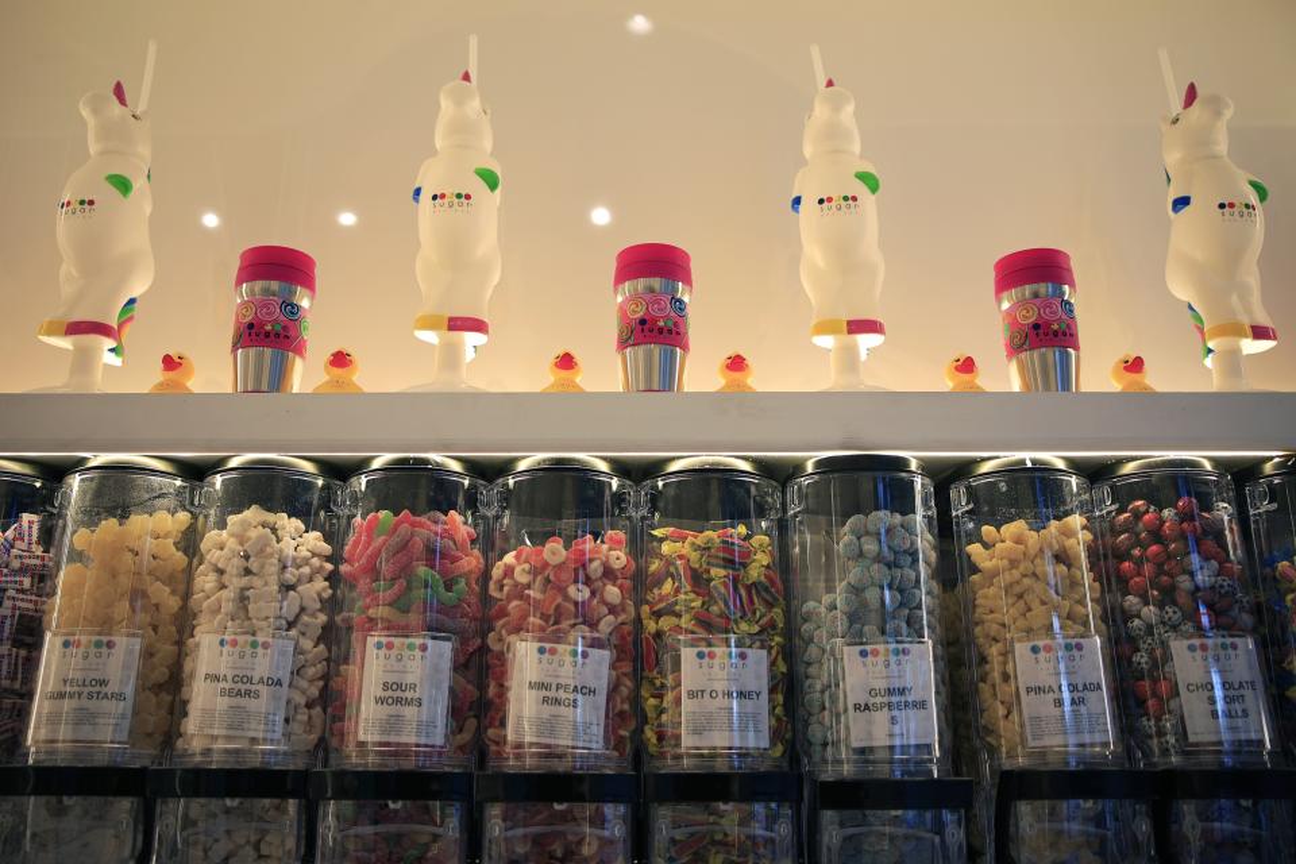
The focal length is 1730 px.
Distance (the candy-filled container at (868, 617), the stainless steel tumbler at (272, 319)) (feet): 2.6
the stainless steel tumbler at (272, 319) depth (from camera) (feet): 6.9
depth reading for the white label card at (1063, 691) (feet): 6.2
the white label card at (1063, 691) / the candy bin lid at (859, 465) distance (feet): 1.1
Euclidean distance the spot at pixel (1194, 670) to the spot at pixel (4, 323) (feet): 5.3
